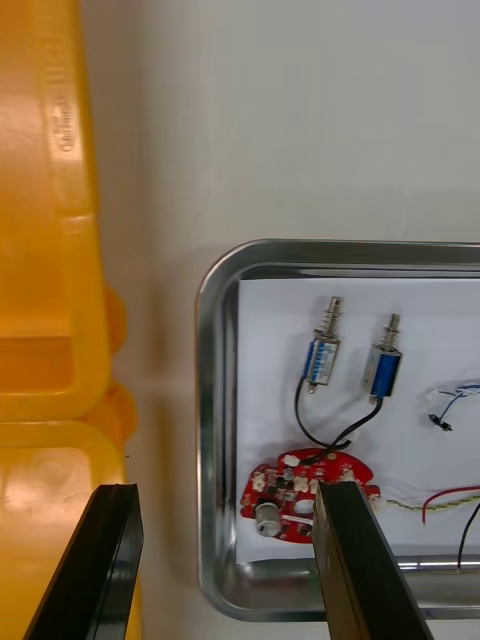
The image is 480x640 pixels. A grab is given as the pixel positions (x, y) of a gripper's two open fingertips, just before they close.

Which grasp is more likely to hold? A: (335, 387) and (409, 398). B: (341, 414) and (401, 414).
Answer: A

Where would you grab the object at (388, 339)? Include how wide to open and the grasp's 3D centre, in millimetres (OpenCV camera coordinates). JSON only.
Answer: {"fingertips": [[351, 367], [404, 375]], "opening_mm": 35, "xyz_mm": [94, 39, 248]}

